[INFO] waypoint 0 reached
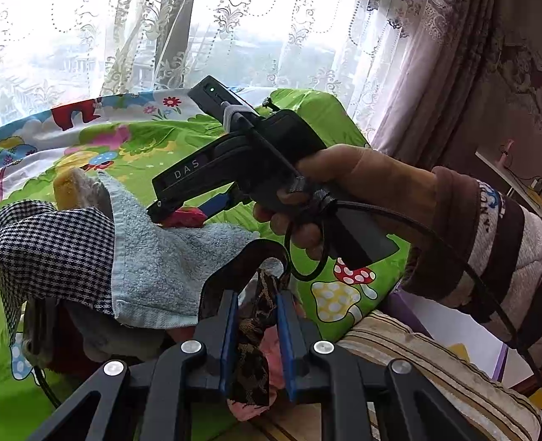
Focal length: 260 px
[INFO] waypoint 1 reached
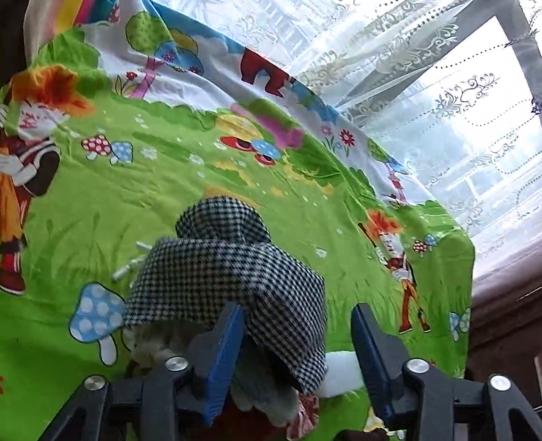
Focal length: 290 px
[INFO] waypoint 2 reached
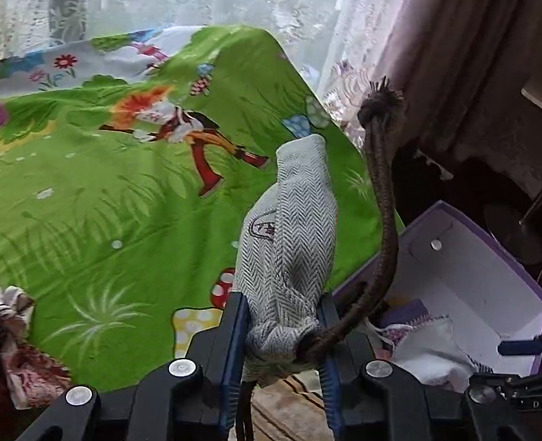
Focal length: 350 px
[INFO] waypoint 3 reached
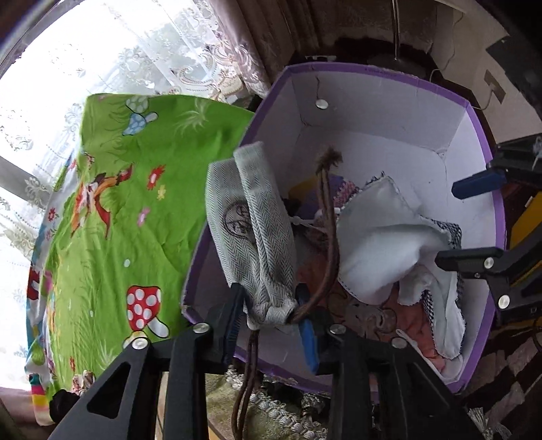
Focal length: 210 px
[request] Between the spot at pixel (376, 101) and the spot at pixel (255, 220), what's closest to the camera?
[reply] spot at pixel (255, 220)
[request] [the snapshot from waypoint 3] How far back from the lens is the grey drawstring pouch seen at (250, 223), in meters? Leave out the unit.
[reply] 0.123
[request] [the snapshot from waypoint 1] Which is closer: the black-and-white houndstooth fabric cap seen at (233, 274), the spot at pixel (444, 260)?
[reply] black-and-white houndstooth fabric cap seen at (233, 274)
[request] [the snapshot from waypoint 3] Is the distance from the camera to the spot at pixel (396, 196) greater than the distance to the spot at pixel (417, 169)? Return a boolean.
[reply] false
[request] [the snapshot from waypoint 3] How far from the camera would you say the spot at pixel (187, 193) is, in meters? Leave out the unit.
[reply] 0.193
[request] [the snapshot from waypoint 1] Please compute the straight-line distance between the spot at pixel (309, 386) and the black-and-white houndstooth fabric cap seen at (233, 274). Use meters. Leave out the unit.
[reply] 0.082
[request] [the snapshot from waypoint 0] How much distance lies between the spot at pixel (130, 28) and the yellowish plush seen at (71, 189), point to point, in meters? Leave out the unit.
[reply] 0.484
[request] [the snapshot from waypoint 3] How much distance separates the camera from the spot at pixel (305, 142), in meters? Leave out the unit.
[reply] 0.294
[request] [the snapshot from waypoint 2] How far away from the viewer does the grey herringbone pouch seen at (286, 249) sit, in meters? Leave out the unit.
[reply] 0.110
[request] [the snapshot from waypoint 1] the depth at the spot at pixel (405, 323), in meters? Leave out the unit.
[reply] 0.434
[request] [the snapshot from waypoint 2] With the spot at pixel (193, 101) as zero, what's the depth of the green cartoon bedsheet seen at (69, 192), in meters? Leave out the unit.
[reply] -0.149
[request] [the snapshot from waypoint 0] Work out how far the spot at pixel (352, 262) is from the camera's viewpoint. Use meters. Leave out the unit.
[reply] 0.184
